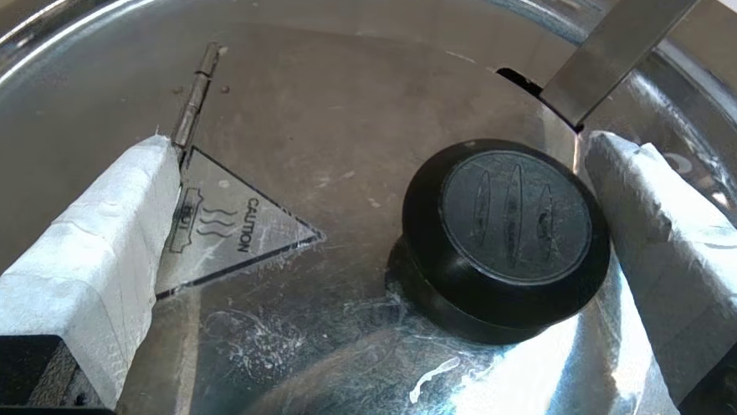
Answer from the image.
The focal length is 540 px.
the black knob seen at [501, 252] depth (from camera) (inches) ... 4.5
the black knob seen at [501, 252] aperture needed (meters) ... 0.044
